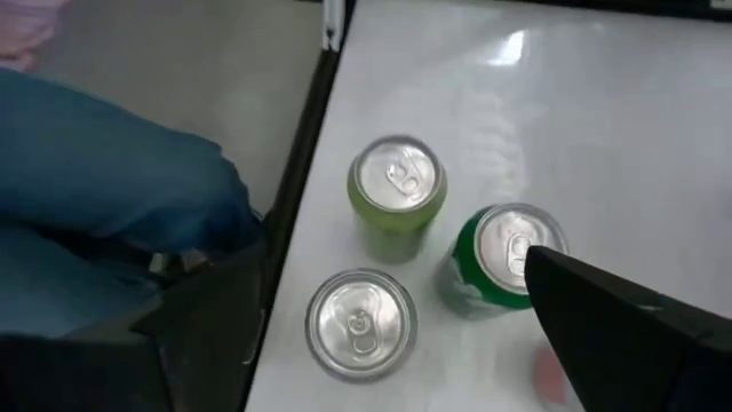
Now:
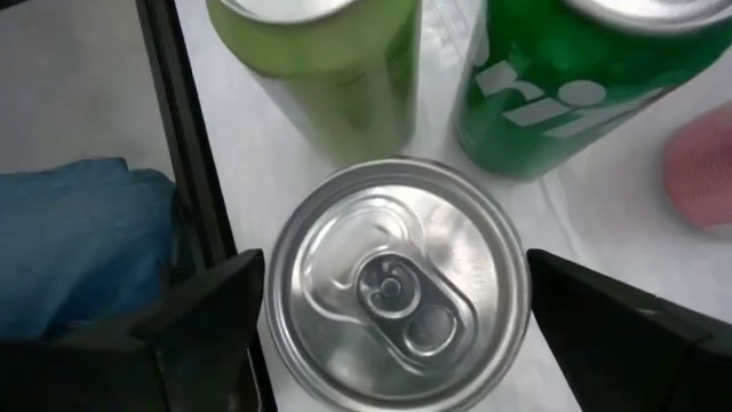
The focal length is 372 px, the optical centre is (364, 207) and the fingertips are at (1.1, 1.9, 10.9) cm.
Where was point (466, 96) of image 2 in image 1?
[445, 260]
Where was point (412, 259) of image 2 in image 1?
[372, 315]
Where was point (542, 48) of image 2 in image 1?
[465, 265]
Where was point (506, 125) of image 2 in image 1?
[452, 286]
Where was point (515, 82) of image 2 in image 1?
[457, 271]
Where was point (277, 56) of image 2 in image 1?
[367, 212]
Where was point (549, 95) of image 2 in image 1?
[465, 284]
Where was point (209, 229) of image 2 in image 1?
[276, 243]
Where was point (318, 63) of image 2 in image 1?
[382, 223]
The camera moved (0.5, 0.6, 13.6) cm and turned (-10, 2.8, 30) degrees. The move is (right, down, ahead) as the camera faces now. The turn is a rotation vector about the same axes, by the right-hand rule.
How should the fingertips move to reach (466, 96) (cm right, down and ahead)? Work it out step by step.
In image 1: (445, 260)
Lens distortion: small
Without the rotation = (445, 260) rotated by (10, -2.8, -30) degrees = (426, 155)
Shift in y = 155 − 96 = 59 px
Pixels from centre = 155 − 207 = -52 px
Depth = (focal length × move down − pixels from centre × move ahead) ÷ shift = (372 × 0.6 − (-52) × 13.6) ÷ 59 = (223.2 − (-707.2)) ÷ 59 = 930.4 ÷ 59 = 15.8 cm
Right of the camera = (x − centre x) × depth ÷ focal length = (466 − 364) × 15.8 ÷ 372 = 4.3 cm
Down from the camera = (y − centre y) × depth ÷ focal length = (96 − 207) × 15.8 ÷ 372 = -4.7 cm
From the fingertips = (right, down, depth) − fingertips = (4.3, -4.7, 15.8) − (1.1, 1.9, 10.9) = (3.2, -6.6, 4.9) cm
Would closing now pinch that exact spot? no
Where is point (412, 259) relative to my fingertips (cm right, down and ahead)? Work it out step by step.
In image 1: (372, 315)
Lens distortion: small, but there's too little parallax to triangulate reliably
Depth ≈ 8.3 cm
Right of the camera = (x − centre x) × depth ÷ focal length = (412 − 364) × 8.3 ÷ 372 = 1.1 cm
Down from the camera = (y − centre y) × depth ÷ focal length = (259 − 207) × 8.3 ÷ 372 = 1.2 cm
From the fingertips = (right, down, depth) − fingertips = (1.1, 1.2, 8.3) − (1.1, 1.9, 10.9) = (0.0, -0.7, -2.6) cm
Would closing now pinch that exact spot? maybe
